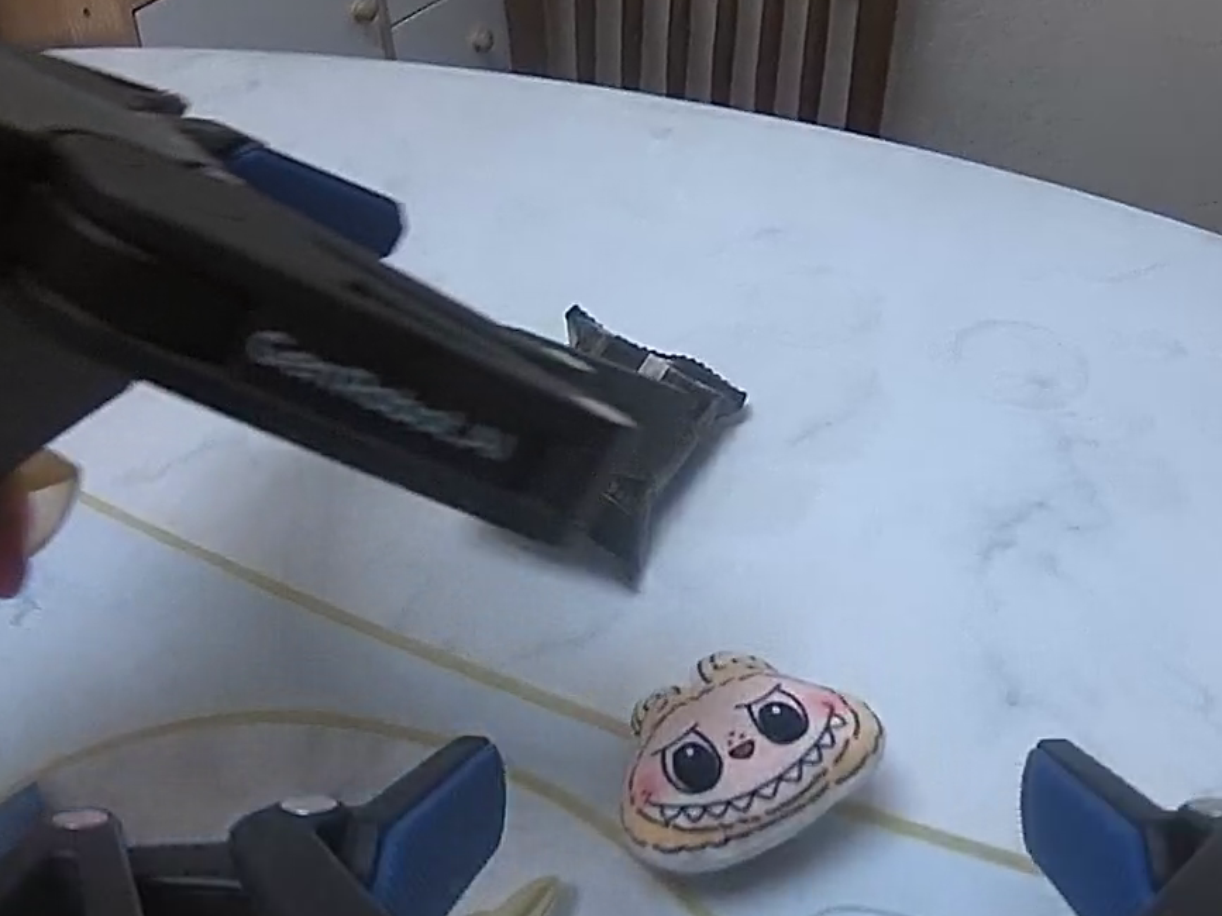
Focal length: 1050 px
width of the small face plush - 5.0 cm
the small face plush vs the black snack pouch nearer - The small face plush
